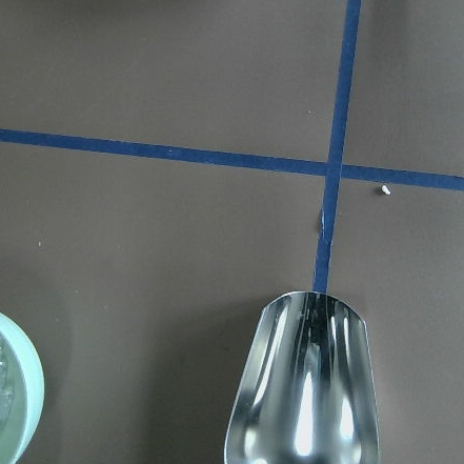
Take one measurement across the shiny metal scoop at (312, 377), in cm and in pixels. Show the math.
Real size ≈ 8.6 cm
Endpoints: (242, 377), (371, 377)
Size in the image = 371 - 242 = 129 px
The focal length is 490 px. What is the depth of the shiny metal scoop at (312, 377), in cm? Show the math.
Depth = focal length * real size / size in the image = 490 * 8.6 / 129 = 32.7 cm
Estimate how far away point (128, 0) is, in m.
0.38
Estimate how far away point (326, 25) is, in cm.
36.0
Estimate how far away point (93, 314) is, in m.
0.36
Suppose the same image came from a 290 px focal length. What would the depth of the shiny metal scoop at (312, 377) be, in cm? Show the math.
Depth = focal length * real size / size in the image = 290 * 8.6 / 129 = 19.3 cm
